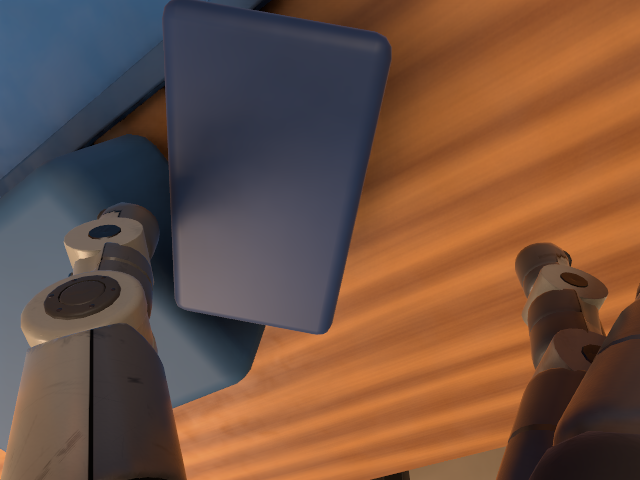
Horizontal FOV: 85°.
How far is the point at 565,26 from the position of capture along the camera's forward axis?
0.210 metres

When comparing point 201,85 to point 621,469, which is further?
point 201,85

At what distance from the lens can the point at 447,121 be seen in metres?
0.240

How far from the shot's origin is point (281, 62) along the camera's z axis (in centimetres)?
13.3

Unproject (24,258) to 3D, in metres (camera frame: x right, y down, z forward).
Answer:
(-0.168, 0.011, 0.201)

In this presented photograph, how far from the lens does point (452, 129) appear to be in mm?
242

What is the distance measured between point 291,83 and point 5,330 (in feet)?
0.807

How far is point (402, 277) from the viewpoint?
29.9 centimetres

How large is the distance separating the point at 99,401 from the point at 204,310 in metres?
0.125

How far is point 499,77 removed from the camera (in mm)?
225

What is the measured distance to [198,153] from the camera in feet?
0.501

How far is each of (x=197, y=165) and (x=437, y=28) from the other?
0.558 ft

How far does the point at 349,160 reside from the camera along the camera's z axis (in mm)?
148

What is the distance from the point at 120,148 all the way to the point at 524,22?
25.9 cm

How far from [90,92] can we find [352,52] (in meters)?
0.209

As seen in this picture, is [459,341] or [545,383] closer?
[545,383]

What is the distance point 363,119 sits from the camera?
0.460 ft

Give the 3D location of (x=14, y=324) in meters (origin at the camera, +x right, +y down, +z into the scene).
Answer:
(-0.196, 0.054, 0.226)

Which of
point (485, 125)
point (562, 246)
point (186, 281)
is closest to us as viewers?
point (186, 281)

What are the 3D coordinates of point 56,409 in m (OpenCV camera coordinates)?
(-0.051, 0.033, 0.068)

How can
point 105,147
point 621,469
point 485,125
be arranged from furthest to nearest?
point 485,125, point 105,147, point 621,469

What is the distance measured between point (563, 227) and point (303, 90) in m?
0.235

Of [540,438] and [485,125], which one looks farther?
[485,125]
